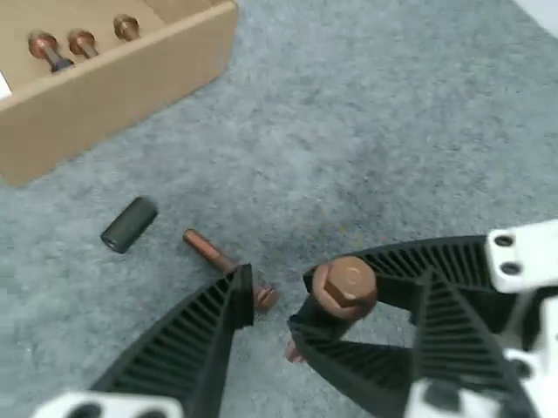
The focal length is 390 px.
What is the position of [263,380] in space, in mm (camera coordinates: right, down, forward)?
(-8, 104, 239)

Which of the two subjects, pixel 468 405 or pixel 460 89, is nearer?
pixel 468 405

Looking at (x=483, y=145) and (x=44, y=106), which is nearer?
(x=44, y=106)

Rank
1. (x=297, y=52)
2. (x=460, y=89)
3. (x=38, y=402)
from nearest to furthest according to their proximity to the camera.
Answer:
(x=38, y=402), (x=297, y=52), (x=460, y=89)

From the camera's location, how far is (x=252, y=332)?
0.251 m

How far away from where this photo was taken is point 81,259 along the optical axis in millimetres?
242

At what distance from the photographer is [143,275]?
0.248 metres

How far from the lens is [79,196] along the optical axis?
0.852 ft

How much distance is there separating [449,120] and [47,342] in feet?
1.279

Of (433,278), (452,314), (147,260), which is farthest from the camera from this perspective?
(147,260)

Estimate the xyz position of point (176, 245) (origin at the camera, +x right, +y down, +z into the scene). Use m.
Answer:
(-0.067, 0.024, 0.263)

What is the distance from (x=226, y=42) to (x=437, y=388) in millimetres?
286

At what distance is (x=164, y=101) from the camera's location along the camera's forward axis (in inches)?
12.00

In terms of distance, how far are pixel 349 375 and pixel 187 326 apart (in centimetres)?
4.9

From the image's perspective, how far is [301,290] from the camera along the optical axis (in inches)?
10.75

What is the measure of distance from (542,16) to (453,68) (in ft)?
0.705

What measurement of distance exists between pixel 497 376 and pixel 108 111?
26.4 centimetres

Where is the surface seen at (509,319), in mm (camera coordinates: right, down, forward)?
(73, 34, 124)

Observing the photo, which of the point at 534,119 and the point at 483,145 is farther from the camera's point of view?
the point at 534,119

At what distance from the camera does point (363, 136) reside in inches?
14.05

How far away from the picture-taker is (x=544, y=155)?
421 millimetres

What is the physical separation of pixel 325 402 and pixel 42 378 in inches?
6.35

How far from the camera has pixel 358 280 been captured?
0.123m
